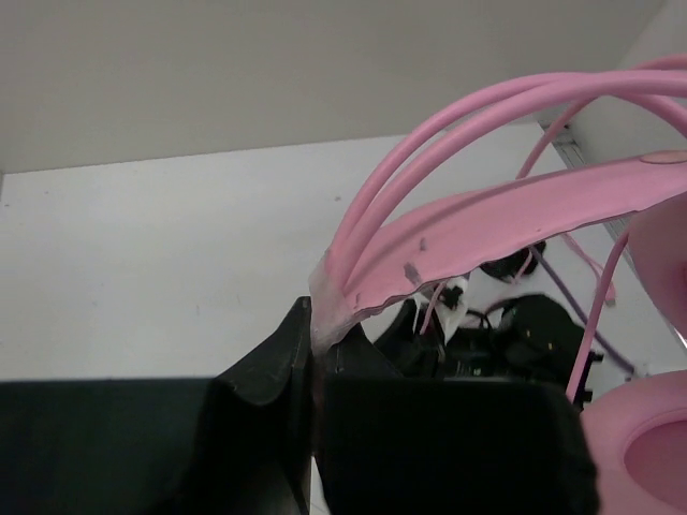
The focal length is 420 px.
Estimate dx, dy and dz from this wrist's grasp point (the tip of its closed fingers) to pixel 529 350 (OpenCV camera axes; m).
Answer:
(0.181, 0.067, 0.246)

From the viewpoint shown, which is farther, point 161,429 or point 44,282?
point 44,282

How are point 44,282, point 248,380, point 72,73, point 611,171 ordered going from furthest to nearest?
1. point 44,282
2. point 72,73
3. point 611,171
4. point 248,380

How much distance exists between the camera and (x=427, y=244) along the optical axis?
0.112 metres

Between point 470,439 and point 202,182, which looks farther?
point 202,182

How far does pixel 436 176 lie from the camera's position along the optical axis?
853mm

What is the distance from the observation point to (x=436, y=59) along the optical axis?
0.742 m

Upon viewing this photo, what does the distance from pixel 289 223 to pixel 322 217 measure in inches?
2.45

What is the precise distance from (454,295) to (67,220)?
652mm

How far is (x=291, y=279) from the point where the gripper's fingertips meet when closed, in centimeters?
55.9

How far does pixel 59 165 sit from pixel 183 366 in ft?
1.458

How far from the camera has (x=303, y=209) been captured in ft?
2.538

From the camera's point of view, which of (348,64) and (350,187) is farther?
(350,187)

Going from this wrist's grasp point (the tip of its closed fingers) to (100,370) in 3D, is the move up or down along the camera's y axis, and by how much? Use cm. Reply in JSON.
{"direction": "down", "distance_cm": 13.9}

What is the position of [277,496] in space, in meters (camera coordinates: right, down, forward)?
(-0.012, 0.042, 0.074)

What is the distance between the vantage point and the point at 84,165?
759 millimetres

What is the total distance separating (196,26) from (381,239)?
0.614 m

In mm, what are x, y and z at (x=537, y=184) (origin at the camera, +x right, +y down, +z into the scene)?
(54, -21, 116)

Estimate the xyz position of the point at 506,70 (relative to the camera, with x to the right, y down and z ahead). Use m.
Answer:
(0.313, -0.369, 0.806)

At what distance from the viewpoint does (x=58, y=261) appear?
66.6 centimetres

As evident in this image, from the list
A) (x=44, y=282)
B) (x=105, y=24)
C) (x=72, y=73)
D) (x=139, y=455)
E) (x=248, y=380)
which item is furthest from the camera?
(x=44, y=282)

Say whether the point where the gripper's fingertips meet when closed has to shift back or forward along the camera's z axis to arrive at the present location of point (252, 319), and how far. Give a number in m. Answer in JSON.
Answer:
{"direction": "forward", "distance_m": 0.511}

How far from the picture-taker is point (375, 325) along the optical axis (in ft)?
2.205

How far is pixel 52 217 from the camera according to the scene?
70.3cm

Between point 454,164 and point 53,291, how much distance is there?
2.489 feet

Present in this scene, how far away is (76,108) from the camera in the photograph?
0.656 metres

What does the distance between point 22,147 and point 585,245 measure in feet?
3.372
